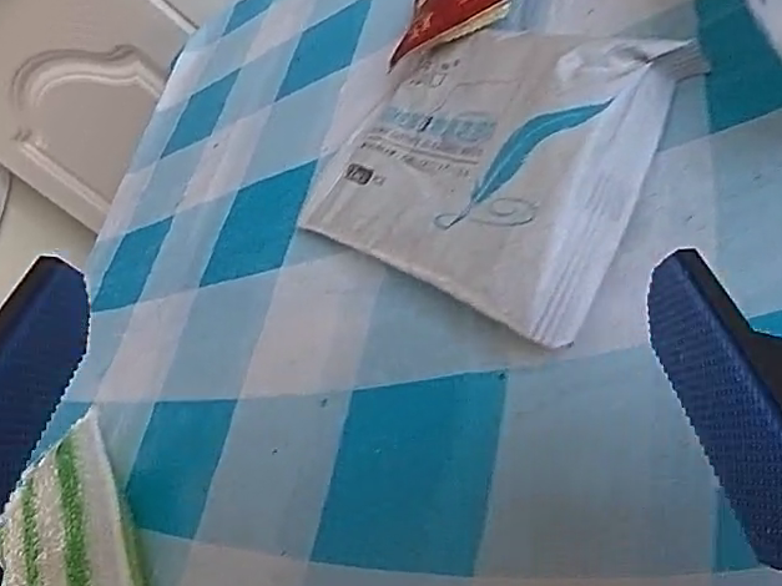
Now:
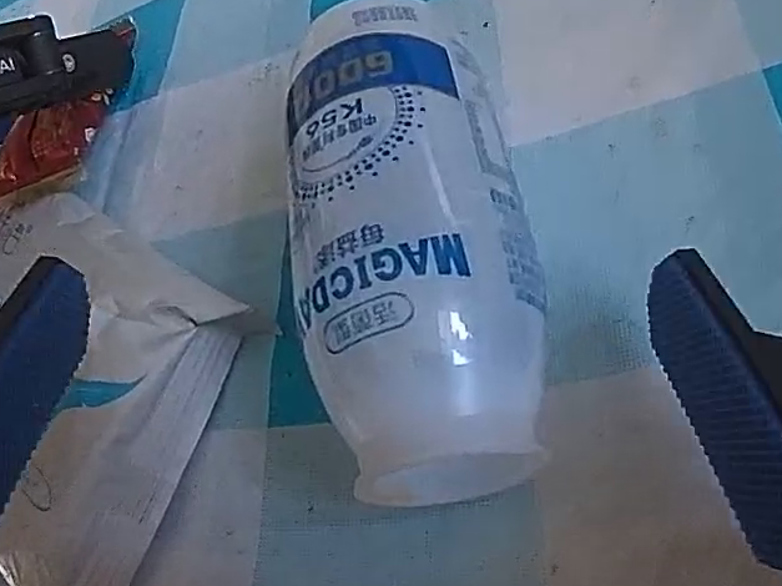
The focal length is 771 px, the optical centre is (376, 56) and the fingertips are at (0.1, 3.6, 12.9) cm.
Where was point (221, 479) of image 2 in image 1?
[675, 182]
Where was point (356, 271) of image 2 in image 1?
out of view
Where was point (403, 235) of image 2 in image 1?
out of view
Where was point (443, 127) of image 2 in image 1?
out of view
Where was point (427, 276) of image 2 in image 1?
out of view
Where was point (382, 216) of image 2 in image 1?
out of view
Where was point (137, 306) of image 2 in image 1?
[597, 54]
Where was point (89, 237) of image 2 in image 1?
[522, 45]
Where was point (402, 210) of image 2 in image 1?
out of view
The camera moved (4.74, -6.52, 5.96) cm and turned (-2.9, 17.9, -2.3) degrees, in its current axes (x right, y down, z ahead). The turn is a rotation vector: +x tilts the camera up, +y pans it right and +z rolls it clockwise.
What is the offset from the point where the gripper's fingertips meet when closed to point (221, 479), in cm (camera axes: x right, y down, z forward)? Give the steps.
In image 1: (675, 182)
Lens distortion: too large to triangulate
Estimated depth ≈ 14.3 cm
Right of the camera ≈ -3.3 cm
Down from the camera ≈ 9.0 cm
Offset = (right, down, depth) - fingertips = (-3.3, 9.0, 14.3) - (0.1, 3.6, 12.9) = (-3.4, 5.4, 1.4) cm
Is that point where the fingertips would close? no
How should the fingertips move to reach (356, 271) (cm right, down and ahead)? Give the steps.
In image 1: out of view, so can't triangulate
Estimated depth ≈ 11.3 cm
Right of the camera = (x - centre x) · depth / focal length = (356 - 376) · 11.3 / 771 = -0.3 cm
Down from the camera = (y - centre y) · depth / focal length = (271 - 56) · 11.3 / 771 = 3.2 cm
Offset = (right, down, depth) - fingertips = (-0.3, 3.2, 11.3) - (0.1, 3.6, 12.9) = (-0.4, -0.4, -1.6) cm
Is that point where the fingertips would close? yes
